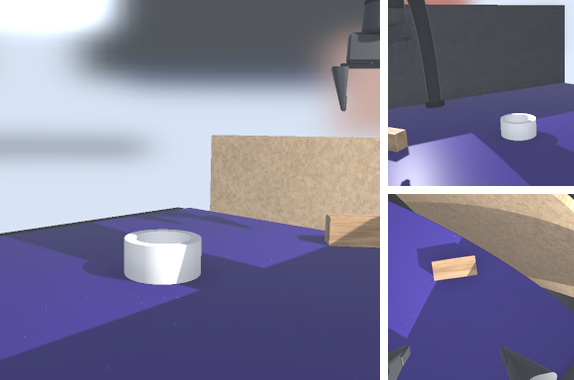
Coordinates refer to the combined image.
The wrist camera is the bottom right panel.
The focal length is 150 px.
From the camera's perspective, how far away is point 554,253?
1.158ft

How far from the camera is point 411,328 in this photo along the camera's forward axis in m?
0.356

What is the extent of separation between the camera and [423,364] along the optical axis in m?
0.374

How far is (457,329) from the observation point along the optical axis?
0.366m

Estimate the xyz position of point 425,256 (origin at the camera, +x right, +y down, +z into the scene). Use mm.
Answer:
(-129, -72, 335)

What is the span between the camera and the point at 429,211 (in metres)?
0.634

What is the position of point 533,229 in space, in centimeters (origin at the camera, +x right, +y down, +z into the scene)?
(11.6, -12.4, 30.2)

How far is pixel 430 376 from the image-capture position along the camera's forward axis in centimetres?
38.1

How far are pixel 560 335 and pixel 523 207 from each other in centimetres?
36.2

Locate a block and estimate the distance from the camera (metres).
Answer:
(454, 268), 0.297 metres

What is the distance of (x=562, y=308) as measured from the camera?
1.264 feet

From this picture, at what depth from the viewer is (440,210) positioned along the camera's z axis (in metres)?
0.537

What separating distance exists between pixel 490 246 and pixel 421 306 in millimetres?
488
